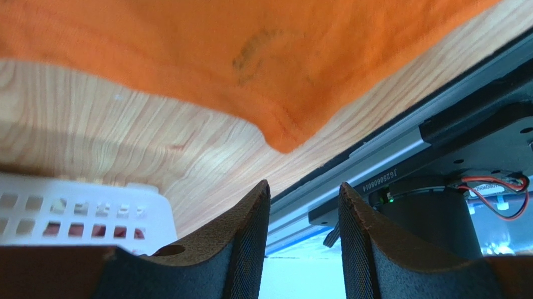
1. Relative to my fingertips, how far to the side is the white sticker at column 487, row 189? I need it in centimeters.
Roughly 13.0 cm to the right for the white sticker at column 487, row 189.
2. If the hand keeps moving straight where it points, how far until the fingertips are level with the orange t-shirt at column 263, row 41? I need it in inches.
Estimated 0.7 in.
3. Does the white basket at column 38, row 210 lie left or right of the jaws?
It's left for the white basket at column 38, row 210.
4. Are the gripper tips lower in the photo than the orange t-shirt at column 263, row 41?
Yes.
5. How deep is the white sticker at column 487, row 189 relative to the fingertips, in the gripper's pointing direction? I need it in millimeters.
45 mm ahead.
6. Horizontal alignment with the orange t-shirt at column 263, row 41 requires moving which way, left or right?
left
